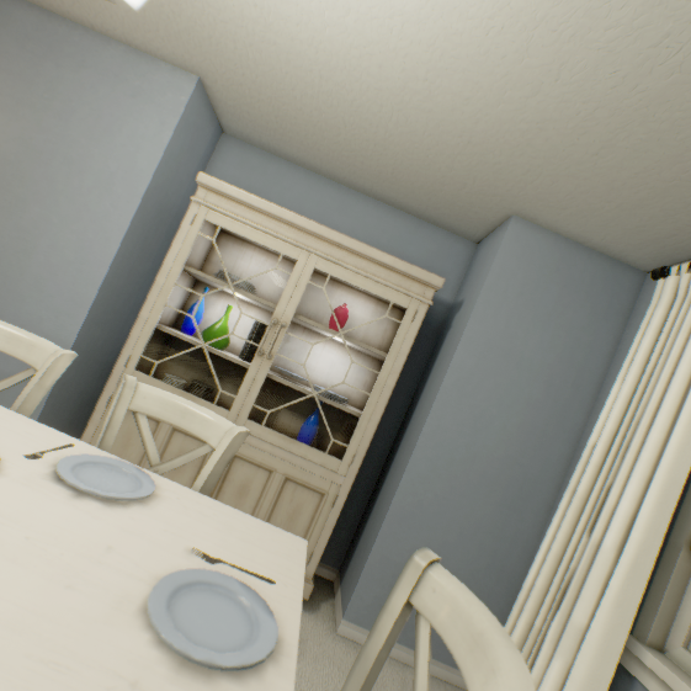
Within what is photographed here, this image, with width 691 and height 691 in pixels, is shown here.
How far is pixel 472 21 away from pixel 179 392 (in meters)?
2.04

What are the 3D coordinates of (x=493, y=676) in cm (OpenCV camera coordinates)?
(23, 51, 60)

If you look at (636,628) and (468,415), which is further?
(468,415)

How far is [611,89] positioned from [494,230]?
1168 millimetres

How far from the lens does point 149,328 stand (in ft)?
7.06

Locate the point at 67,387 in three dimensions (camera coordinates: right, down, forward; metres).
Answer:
(-1.61, 0.24, 2.20)

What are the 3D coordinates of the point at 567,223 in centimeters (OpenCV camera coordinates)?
(118, -65, 217)

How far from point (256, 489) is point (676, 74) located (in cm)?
237

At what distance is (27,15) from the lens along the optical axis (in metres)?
2.21

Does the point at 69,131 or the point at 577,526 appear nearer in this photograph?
the point at 577,526

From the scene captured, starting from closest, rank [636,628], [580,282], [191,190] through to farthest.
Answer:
[636,628] → [580,282] → [191,190]

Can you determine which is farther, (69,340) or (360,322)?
(360,322)

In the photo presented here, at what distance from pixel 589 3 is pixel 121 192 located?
219 centimetres

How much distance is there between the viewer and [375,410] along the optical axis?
219cm

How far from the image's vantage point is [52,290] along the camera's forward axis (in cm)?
212

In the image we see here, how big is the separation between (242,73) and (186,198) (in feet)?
2.95

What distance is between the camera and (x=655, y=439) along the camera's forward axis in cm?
154

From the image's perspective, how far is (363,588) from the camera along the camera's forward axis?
6.91 feet

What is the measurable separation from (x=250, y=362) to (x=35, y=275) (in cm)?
126

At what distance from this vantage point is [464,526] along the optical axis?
7.09ft

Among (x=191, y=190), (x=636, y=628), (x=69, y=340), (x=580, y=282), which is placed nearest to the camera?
(x=636, y=628)

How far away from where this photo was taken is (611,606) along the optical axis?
4.64 feet

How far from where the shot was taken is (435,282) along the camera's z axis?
7.34ft
